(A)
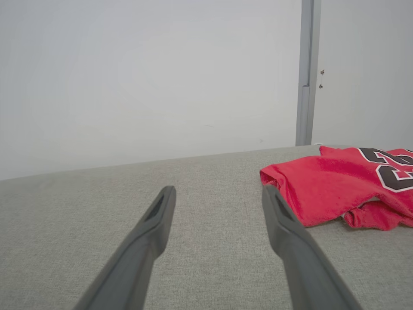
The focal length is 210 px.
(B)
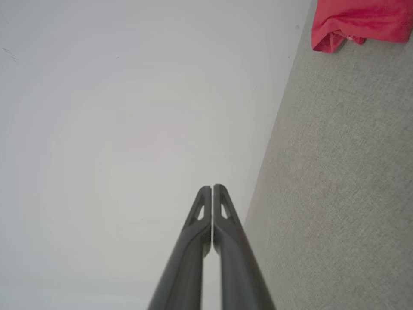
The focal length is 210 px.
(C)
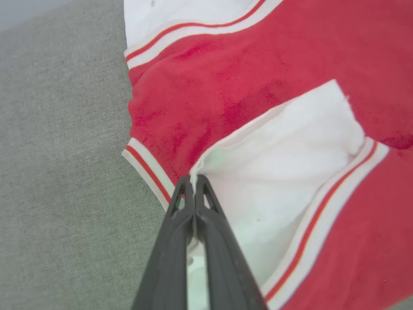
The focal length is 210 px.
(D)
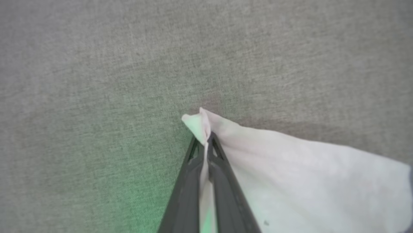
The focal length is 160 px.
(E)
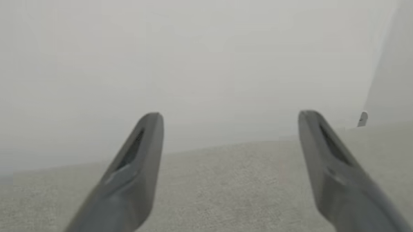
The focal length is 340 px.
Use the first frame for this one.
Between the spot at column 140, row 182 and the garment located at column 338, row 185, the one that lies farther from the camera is the spot at column 140, row 182.
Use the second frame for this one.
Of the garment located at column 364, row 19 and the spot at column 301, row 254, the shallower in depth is the garment located at column 364, row 19.
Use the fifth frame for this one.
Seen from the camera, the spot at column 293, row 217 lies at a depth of 29.9 centimetres.
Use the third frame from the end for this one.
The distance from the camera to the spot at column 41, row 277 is 17.2 centimetres.
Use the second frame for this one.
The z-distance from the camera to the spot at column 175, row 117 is 58.5 centimetres.
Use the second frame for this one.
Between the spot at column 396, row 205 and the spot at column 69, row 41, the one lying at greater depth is the spot at column 69, row 41.
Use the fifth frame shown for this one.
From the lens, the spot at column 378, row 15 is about 60.2 centimetres away.
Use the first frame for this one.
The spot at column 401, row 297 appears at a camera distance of 17.1 centimetres.
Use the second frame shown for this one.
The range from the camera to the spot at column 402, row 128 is 14.2 centimetres.
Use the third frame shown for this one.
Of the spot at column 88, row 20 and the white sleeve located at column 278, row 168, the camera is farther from the spot at column 88, row 20.
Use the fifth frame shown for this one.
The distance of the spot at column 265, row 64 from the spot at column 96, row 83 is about 26.0 centimetres.
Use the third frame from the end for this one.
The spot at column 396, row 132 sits 17.4 centimetres from the camera.
